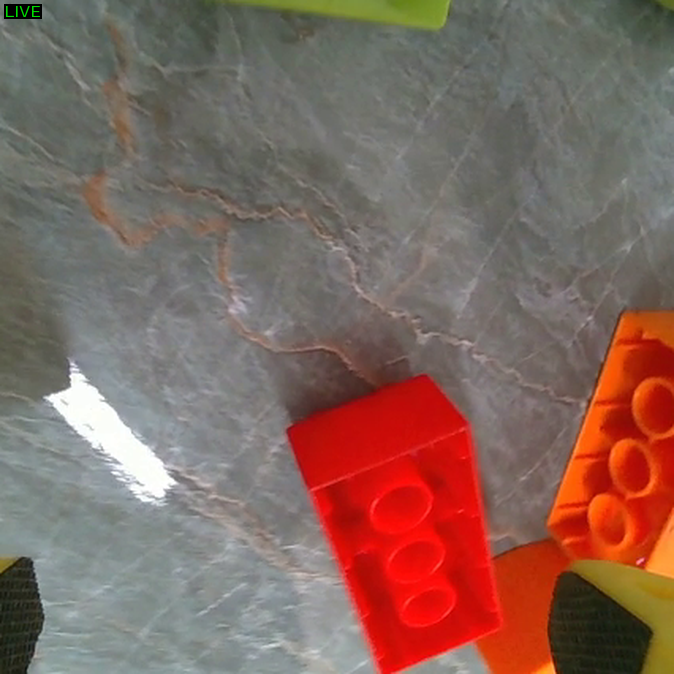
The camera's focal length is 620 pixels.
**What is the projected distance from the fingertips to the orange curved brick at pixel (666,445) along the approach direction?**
4.1 cm.

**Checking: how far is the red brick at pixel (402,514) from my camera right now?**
12.2 cm.

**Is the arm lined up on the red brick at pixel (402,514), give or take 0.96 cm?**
No.

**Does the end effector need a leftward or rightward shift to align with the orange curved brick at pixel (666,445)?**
Right.

